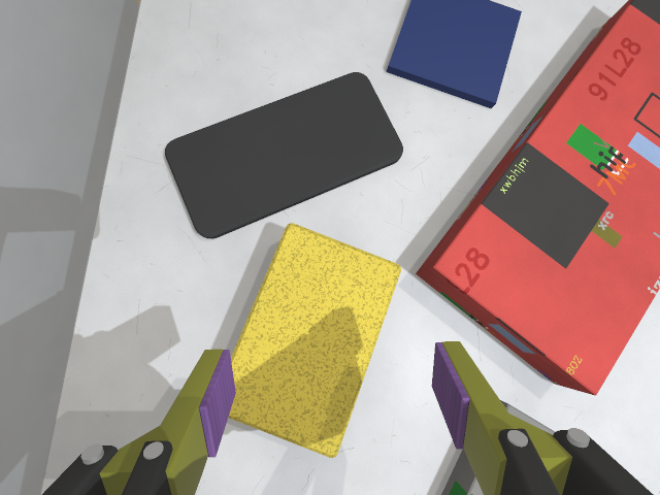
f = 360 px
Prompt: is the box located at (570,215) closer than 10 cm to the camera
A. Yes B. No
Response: B

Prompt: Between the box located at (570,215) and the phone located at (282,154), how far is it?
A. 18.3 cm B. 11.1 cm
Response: A

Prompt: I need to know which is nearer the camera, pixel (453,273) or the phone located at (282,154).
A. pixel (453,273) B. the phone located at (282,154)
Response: A

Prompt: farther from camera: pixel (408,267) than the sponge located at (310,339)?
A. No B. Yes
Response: B

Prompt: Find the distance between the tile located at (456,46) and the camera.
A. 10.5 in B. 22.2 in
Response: A

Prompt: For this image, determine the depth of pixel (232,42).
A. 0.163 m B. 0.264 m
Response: B

